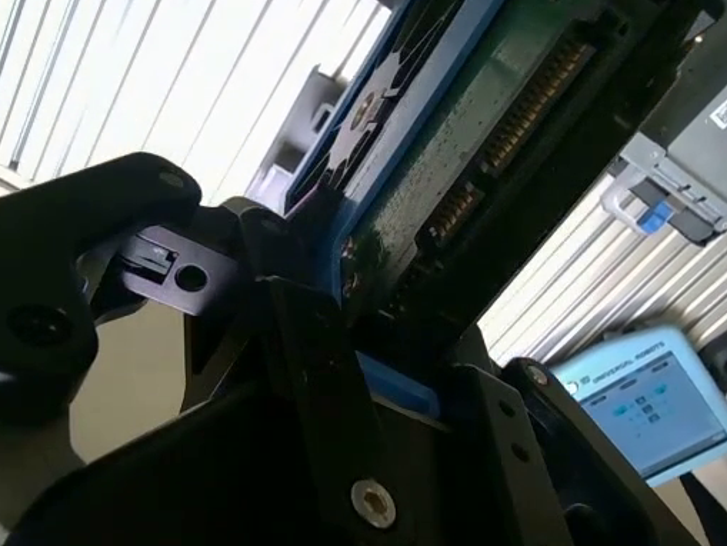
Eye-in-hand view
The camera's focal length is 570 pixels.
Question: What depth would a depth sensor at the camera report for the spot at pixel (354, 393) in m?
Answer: The distance between the lens and the spot at pixel (354, 393) is 0.083 m.

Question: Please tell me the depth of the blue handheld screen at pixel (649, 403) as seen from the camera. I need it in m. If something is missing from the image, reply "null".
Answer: The depth of the blue handheld screen at pixel (649, 403) is 0.626 m.

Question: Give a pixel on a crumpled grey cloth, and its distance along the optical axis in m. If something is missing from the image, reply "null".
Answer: null

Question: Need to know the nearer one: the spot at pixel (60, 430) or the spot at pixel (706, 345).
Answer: Of the spot at pixel (60, 430) and the spot at pixel (706, 345), the shallower in depth is the spot at pixel (60, 430).

